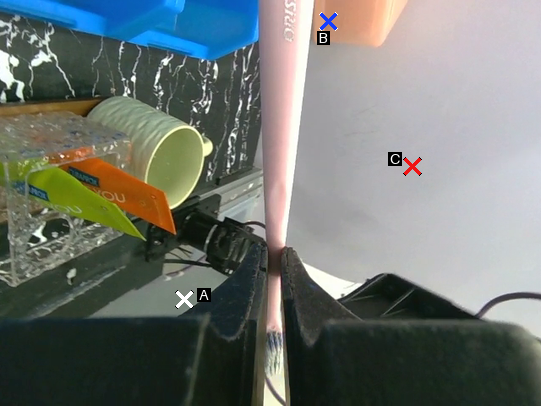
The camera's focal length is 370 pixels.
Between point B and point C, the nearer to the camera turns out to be point B.
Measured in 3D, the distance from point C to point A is twenty-one inches.
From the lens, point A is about thirty inches away.
